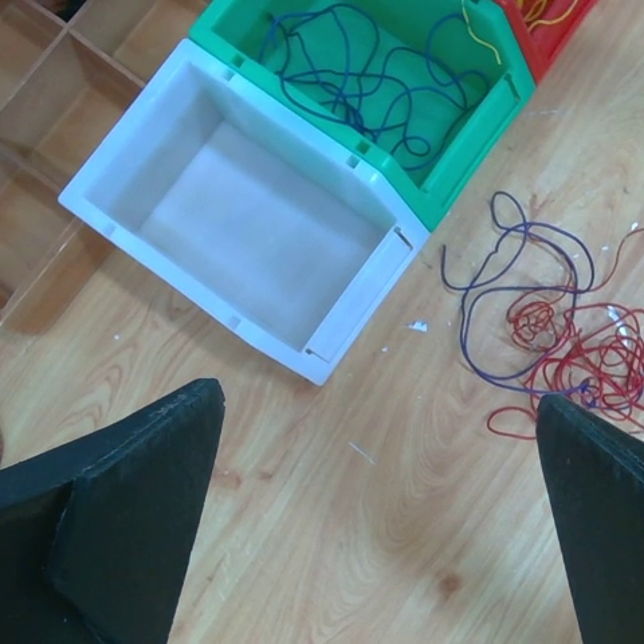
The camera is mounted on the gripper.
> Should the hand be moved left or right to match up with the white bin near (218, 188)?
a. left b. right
a
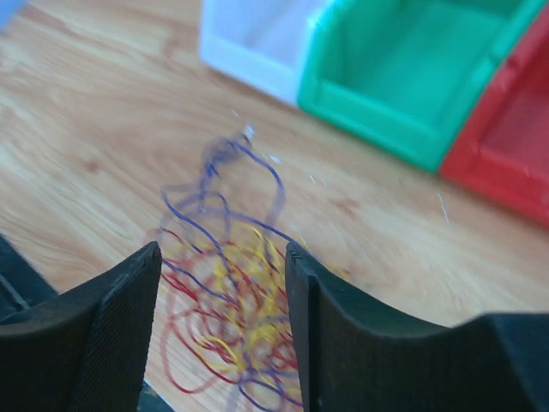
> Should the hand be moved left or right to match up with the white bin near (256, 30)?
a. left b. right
b
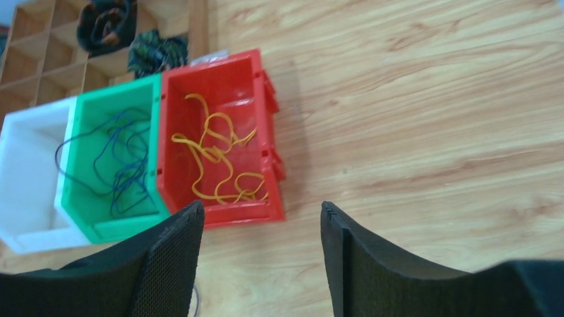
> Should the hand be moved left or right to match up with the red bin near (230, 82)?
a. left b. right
a
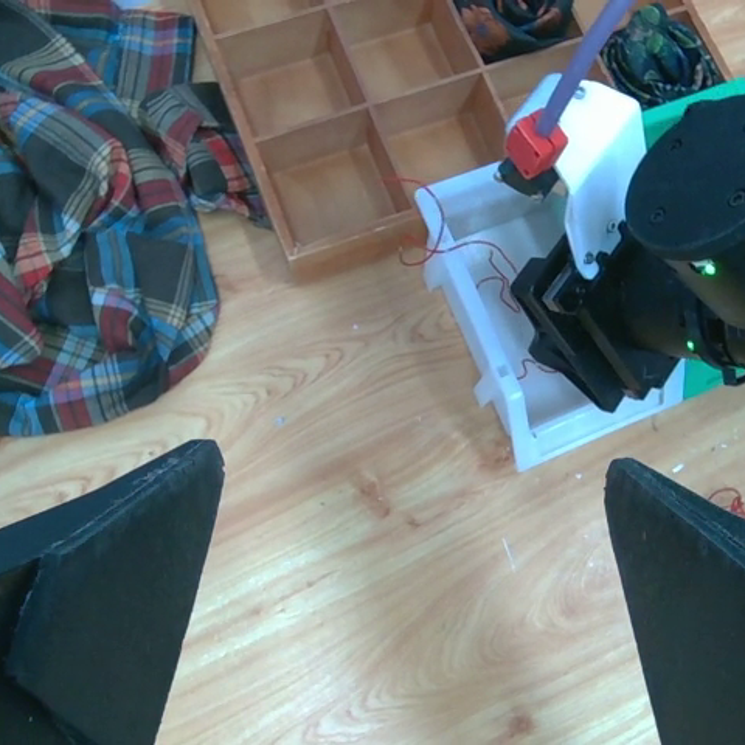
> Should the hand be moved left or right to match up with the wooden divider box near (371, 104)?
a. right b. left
b
